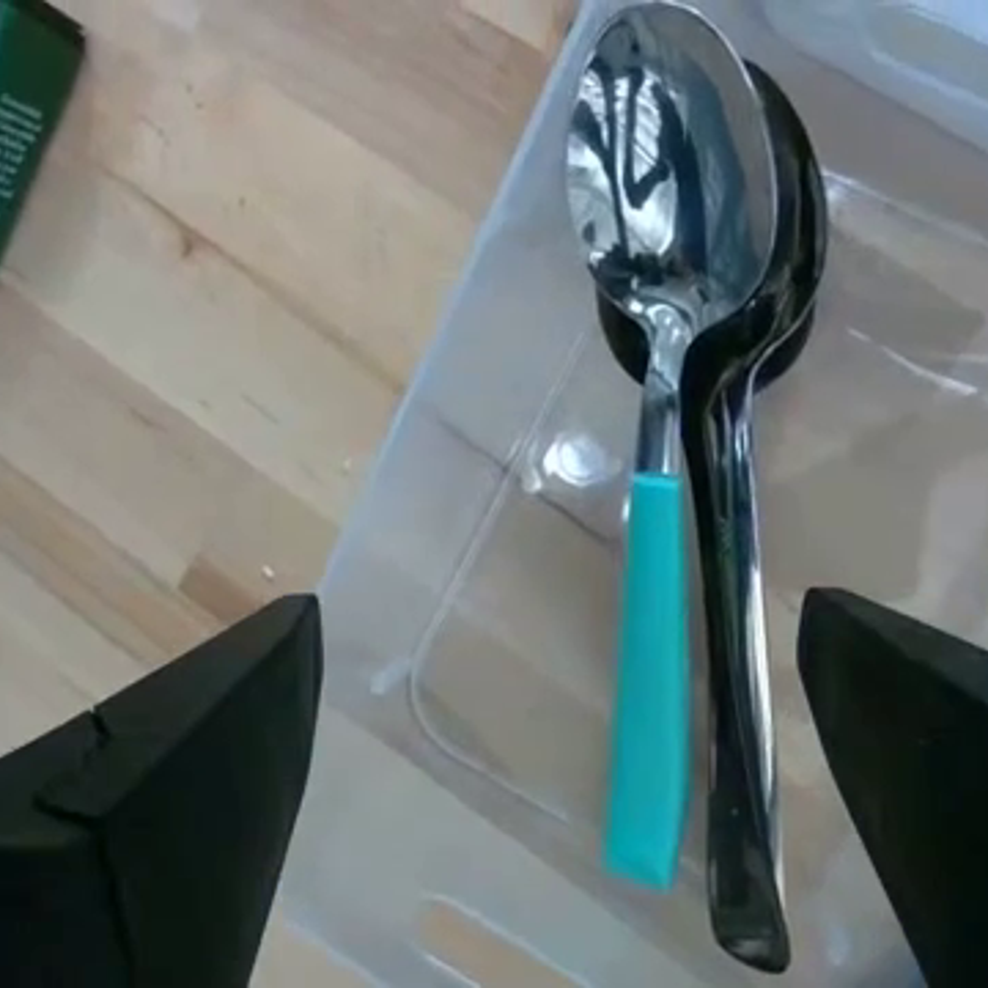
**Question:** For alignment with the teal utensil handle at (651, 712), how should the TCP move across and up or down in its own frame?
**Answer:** Right: 23 millimetres and down: 62 millimetres

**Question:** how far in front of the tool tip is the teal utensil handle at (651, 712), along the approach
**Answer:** 75 millimetres

